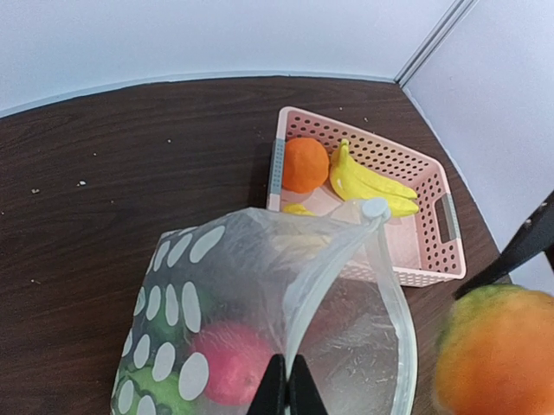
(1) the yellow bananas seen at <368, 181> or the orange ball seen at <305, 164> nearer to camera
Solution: orange ball
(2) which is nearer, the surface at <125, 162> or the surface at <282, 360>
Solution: surface at <282, 360>
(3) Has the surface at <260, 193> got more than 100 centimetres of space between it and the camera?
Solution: No.
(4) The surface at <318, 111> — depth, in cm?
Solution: 52.2
